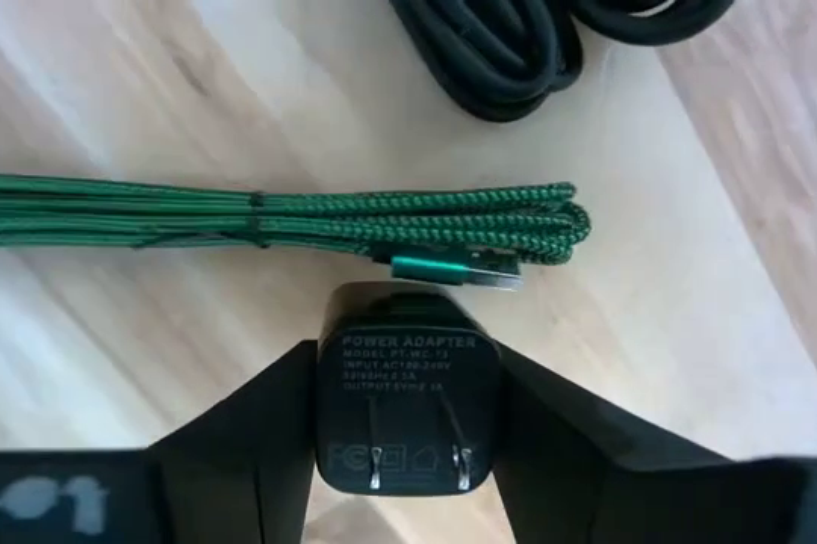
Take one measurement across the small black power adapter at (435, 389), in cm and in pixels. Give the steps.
Actual size ≈ 3.2 cm
Edge pixels: (316, 389), (501, 389)
Size in pixels = 501 - 316 = 185 px
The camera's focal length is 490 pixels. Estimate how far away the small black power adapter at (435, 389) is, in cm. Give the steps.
Distance from the camera = focal length · actual size / size in pixels = 490 · 3.2 / 185 = 8.5 cm
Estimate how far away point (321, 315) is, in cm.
13.6
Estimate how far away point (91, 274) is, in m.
0.13
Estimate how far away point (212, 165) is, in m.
0.12
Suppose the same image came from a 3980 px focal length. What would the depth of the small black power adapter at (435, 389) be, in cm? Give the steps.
Distance from the camera = focal length · actual size / size in pixels = 3980 · 3.2 / 185 = 68.8 cm
